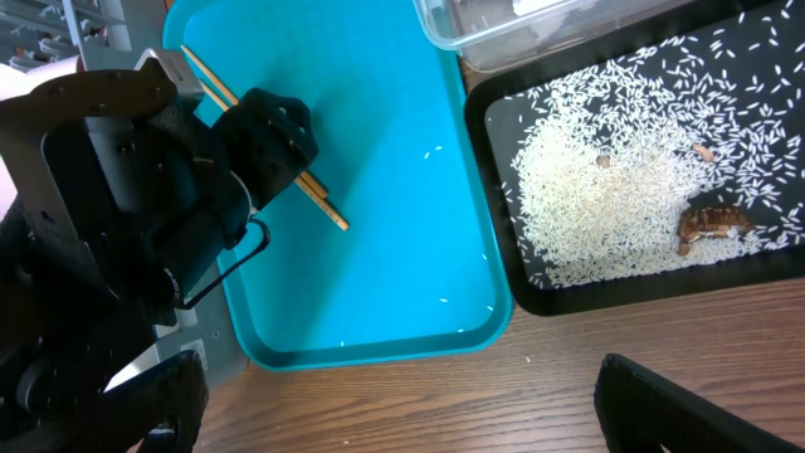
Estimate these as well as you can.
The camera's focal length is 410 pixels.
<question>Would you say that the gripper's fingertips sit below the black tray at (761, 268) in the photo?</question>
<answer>yes</answer>
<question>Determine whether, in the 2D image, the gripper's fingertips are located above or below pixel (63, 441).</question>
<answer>above</answer>
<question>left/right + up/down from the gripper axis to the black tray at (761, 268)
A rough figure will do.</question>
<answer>right by 25 centimetres, down by 7 centimetres</answer>
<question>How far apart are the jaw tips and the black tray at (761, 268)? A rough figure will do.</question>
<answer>approx 31 centimetres</answer>
